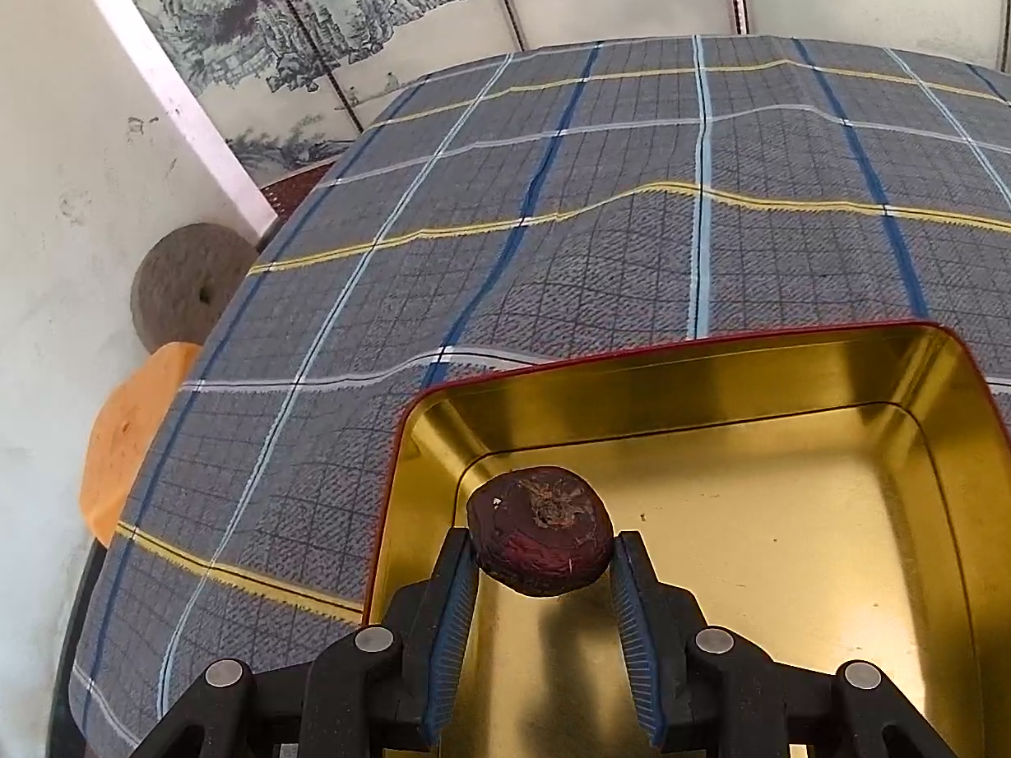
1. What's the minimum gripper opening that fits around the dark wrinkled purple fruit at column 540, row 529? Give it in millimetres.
31 mm
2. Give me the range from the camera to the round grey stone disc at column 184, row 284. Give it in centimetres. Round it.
115 cm
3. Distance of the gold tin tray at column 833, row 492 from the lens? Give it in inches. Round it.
6 in
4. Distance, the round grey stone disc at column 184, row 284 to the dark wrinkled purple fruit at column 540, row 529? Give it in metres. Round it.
1.51 m
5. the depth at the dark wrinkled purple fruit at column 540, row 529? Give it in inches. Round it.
4 in
